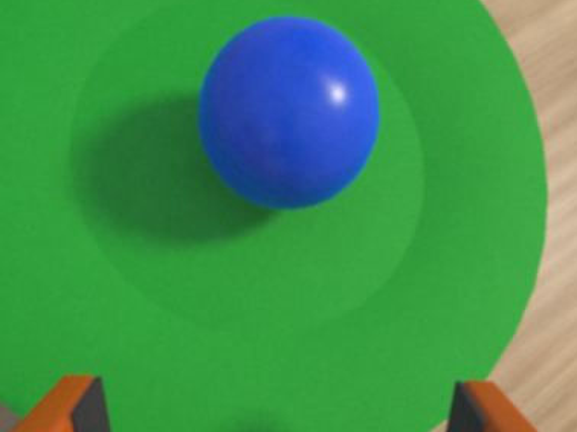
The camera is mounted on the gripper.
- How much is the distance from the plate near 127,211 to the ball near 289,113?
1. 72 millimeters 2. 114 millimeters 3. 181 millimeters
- 1
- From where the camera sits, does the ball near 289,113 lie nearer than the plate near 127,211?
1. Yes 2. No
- 1
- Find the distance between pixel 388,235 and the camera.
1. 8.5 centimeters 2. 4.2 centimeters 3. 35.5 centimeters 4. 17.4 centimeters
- 4
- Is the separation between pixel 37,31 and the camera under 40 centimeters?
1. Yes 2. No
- 1
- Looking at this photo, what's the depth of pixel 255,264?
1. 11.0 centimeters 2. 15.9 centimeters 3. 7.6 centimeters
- 2
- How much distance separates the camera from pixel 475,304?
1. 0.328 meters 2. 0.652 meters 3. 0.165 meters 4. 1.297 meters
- 3
